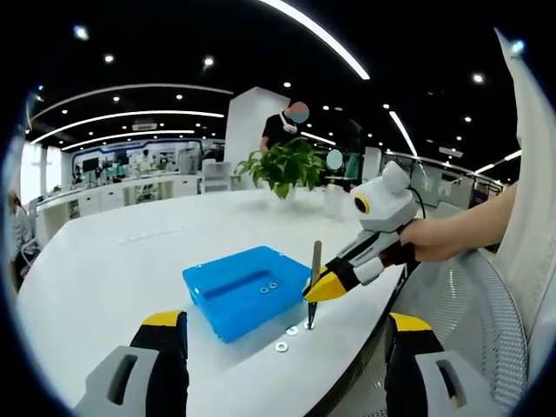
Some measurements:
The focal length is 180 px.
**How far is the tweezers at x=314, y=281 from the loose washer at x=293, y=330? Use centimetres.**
7.9

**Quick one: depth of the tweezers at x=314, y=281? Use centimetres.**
21.8

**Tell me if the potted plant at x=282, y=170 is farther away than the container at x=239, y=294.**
yep

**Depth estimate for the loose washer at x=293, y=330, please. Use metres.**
0.223

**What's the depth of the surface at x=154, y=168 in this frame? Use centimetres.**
387.0

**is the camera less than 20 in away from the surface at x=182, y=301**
yep

